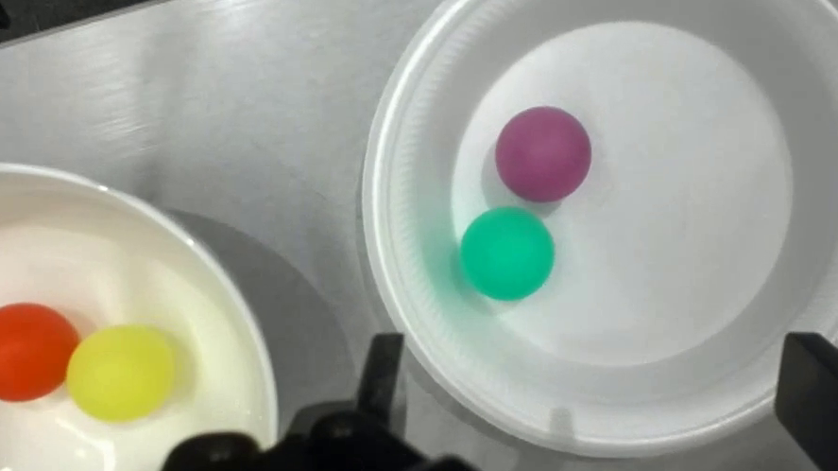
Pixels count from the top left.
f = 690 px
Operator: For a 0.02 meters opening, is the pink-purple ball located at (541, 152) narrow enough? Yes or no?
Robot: no
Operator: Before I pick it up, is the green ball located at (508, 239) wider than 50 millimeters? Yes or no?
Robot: no
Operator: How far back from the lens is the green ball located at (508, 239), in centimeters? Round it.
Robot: 29 centimeters
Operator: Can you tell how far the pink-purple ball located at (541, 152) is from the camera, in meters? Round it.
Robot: 0.28 meters
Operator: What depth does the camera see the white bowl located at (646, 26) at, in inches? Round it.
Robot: 12 inches
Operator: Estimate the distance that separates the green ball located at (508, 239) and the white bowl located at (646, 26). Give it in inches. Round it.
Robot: 4 inches
